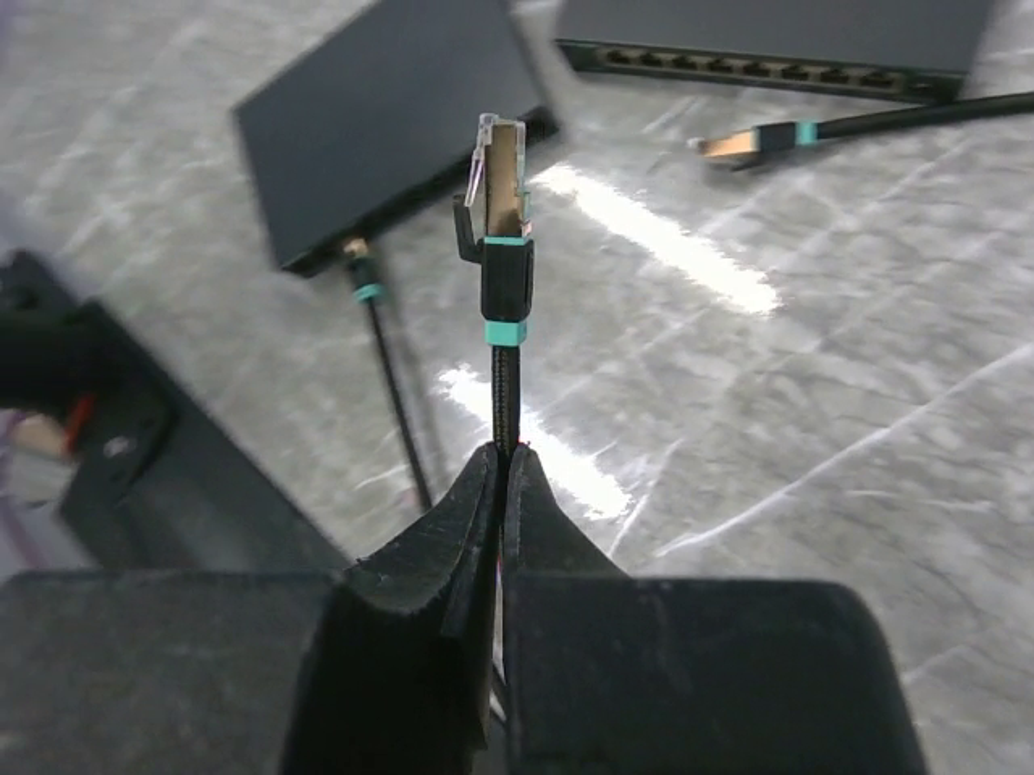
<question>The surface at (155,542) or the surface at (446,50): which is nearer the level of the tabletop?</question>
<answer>The surface at (155,542).</answer>
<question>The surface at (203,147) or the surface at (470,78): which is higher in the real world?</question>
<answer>The surface at (470,78).</answer>
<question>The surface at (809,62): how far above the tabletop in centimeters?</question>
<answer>2.2 centimetres.</answer>
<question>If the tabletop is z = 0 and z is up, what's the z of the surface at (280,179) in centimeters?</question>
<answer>2.4 centimetres.</answer>
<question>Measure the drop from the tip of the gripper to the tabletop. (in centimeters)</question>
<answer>13.0 centimetres.</answer>
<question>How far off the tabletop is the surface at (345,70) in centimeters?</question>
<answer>2.5 centimetres.</answer>
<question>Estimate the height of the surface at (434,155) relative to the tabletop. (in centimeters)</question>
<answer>2.4 centimetres.</answer>
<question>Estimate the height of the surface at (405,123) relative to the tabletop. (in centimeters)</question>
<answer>2.5 centimetres.</answer>
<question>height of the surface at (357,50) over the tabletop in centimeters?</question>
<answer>2.6 centimetres.</answer>
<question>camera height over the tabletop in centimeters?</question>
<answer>26.7 centimetres.</answer>
